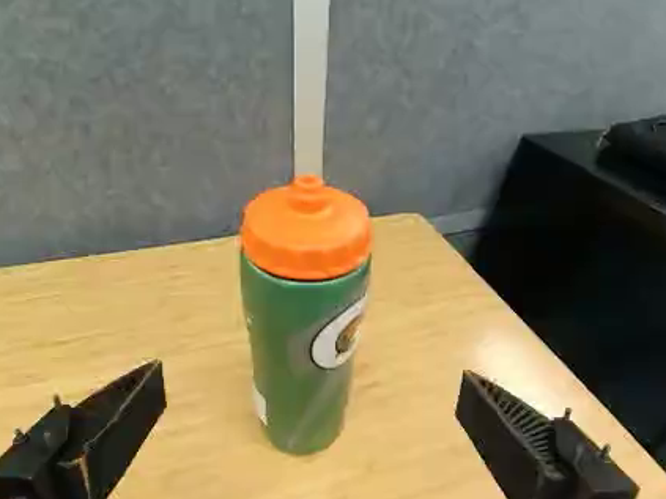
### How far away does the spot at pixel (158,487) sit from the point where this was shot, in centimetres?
26.1 centimetres

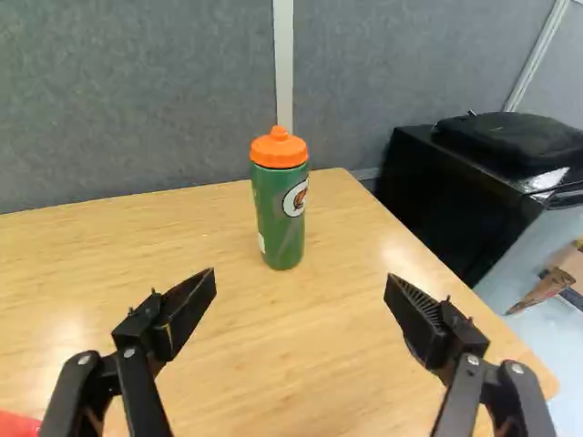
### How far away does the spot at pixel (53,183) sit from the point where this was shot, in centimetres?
48.6 centimetres

